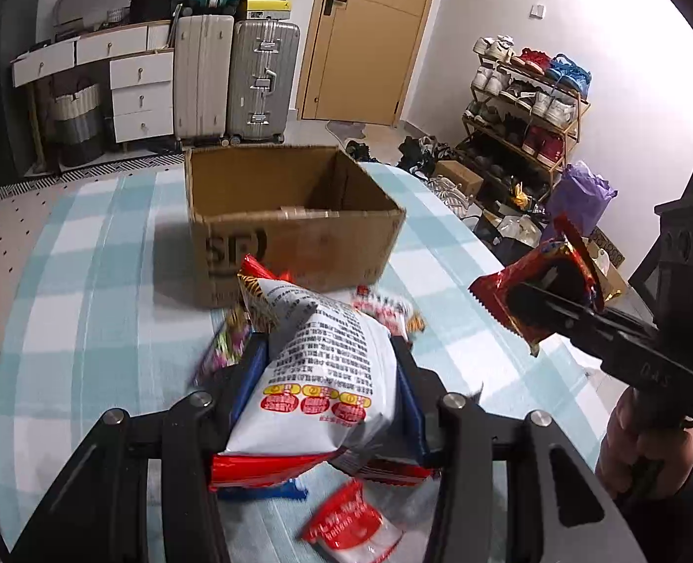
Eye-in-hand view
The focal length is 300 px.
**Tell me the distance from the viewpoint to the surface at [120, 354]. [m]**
0.253

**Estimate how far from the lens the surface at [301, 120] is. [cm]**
254.6

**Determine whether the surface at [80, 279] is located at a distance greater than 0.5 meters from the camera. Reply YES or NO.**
NO

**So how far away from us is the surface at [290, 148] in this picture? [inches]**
16.2

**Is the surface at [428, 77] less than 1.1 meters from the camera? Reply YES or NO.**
NO

